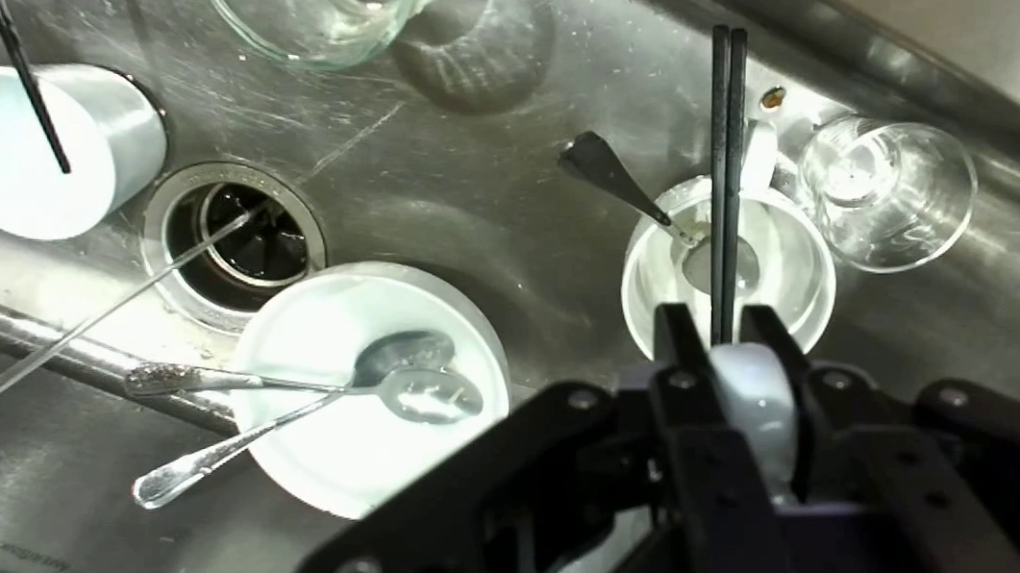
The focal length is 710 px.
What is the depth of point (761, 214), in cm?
39.4
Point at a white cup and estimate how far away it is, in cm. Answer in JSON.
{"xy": [45, 205], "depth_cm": 38.0}
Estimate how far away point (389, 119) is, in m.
0.415
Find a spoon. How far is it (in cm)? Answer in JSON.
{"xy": [164, 484], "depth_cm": 40.0}
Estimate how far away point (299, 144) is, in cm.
42.4
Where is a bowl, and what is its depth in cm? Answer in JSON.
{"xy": [344, 457], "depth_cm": 44.5}
